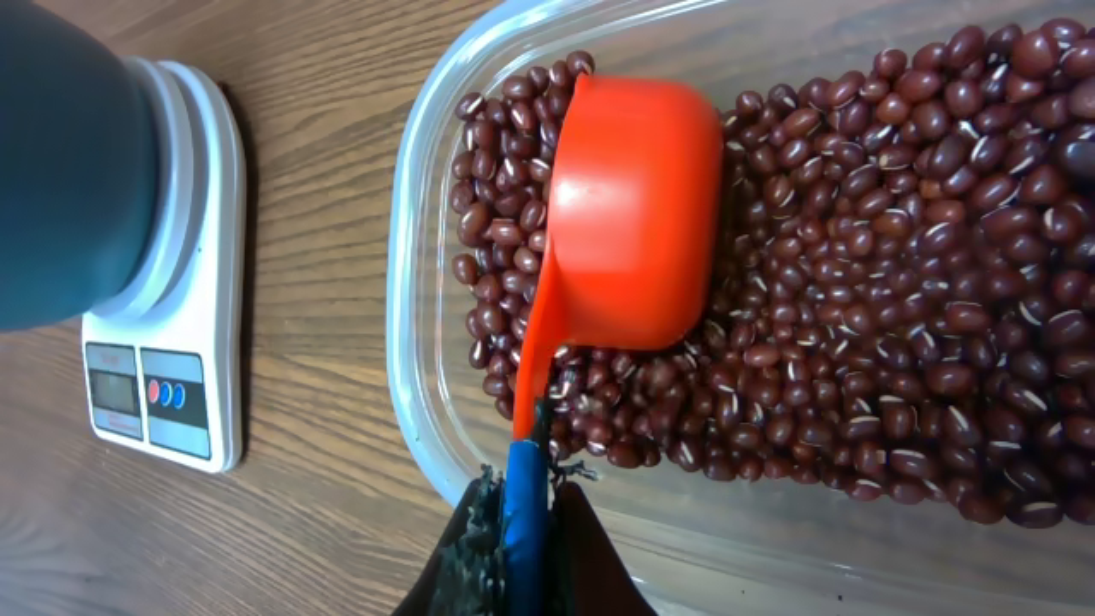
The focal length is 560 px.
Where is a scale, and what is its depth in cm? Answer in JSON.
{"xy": [161, 331], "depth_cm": 29.5}
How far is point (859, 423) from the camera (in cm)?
11.6
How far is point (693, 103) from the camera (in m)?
0.116
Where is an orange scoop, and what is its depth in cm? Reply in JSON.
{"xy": [633, 213], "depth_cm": 10.9}
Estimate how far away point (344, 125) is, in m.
0.258
